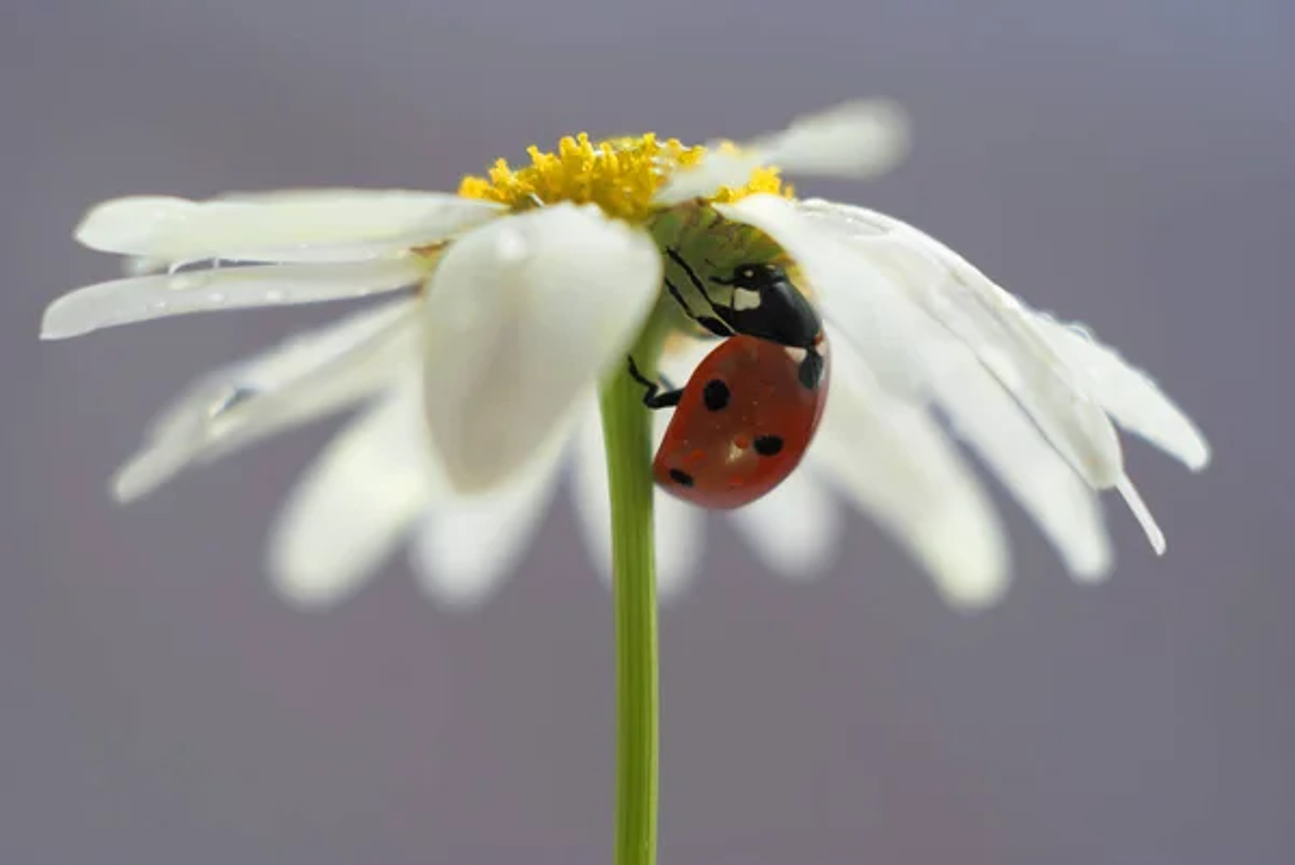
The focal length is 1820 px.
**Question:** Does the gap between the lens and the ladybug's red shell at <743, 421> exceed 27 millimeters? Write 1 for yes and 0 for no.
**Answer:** 1

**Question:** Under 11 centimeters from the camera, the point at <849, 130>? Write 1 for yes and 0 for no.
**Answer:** 1

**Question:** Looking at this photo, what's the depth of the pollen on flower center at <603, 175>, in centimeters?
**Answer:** 4.9 centimeters

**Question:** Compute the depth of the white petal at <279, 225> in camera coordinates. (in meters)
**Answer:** 0.044 meters

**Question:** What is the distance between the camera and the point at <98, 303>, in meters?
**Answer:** 0.046 meters

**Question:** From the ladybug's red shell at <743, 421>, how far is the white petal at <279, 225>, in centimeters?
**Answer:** 1.3 centimeters

